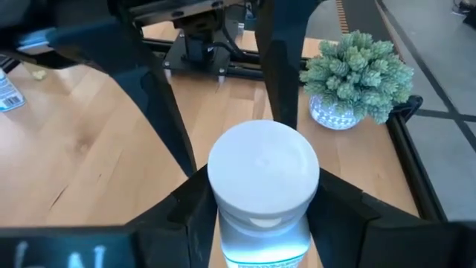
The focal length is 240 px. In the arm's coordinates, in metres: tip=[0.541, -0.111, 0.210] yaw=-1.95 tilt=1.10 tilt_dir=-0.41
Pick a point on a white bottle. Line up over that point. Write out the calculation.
White bottle: at (263, 194)
Where the gripper would land: (260, 175)
Offset right in the picture ≈ -0.003 m
Offset up in the picture ≈ -0.023 m
Picture right, in the arm's axes = (cos(yaw), sin(yaw)) = (cos(-1.95), sin(-1.95)) = (-0.370, -0.929)
Picture up, in the arm's axes = (-sin(yaw), cos(yaw)) = (0.929, -0.370)
Move = offset right × picture right + offset up × picture up = -0.003 × (-0.370, -0.929) + (-0.023) × (0.929, -0.370) = (-0.020, 0.011) m
New position = tip + move = (0.541, -0.111) + (-0.020, 0.011) = (0.521, -0.100) m
Distance to move = √((-0.020)² + 0.011²) = 0.023 m
Lined up before moving (within 0.02 m)? 0.023 ≥ 0.02, so no
